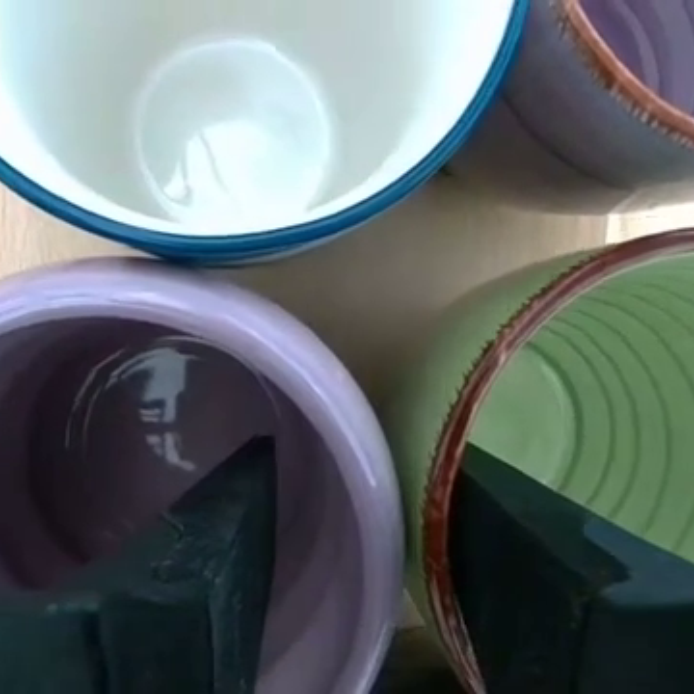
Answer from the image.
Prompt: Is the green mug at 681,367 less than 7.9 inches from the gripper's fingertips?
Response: Yes.

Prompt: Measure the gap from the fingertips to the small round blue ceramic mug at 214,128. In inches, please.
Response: 4.6 inches.

